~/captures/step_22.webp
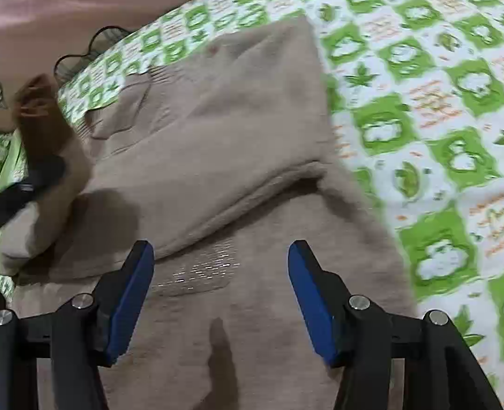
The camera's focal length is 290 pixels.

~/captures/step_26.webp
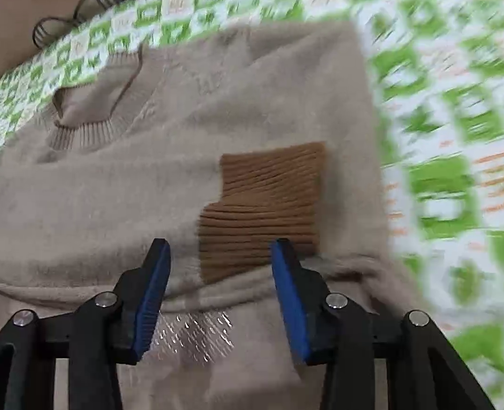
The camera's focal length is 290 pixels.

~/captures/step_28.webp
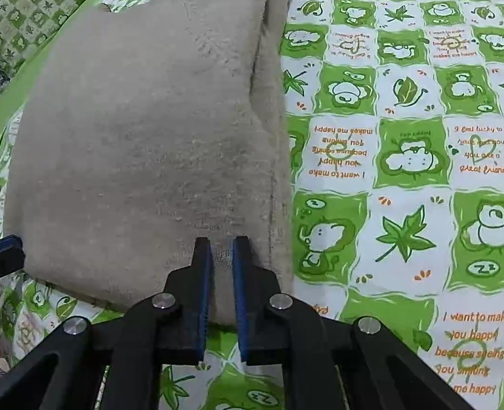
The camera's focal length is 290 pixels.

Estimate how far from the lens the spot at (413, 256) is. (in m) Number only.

0.109

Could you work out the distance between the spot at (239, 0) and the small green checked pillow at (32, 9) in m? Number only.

0.608

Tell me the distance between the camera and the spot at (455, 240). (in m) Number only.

0.100

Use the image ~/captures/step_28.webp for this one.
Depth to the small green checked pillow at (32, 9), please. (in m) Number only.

0.391

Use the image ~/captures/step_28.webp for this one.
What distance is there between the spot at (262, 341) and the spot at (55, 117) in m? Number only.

0.191

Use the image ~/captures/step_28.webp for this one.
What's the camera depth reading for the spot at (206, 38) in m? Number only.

0.146

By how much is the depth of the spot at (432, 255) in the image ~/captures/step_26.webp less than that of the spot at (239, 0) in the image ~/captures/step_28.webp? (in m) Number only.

0.037

